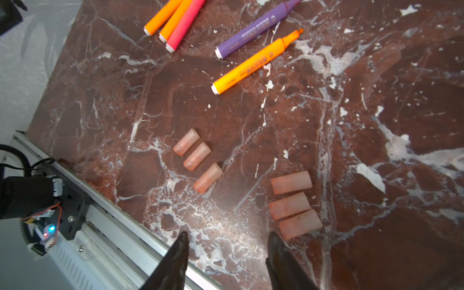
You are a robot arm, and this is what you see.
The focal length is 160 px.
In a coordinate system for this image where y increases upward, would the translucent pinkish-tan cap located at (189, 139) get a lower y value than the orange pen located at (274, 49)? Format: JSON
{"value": "yes"}
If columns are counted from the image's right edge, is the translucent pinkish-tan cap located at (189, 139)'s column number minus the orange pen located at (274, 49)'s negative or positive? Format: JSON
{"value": "positive"}
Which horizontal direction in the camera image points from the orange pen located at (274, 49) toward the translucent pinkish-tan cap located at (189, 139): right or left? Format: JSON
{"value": "left"}
